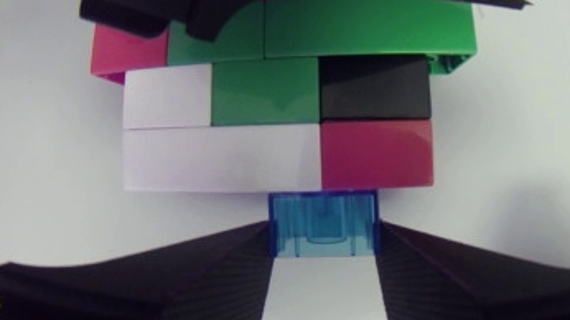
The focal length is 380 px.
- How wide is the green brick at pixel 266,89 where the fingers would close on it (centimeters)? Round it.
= 2
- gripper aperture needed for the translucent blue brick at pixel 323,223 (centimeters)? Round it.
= 2
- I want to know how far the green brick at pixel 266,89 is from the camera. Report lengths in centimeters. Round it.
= 11
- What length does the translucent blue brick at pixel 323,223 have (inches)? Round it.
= 1
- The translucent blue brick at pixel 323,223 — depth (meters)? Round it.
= 0.10
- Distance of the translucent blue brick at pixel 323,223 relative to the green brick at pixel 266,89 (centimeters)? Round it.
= 4
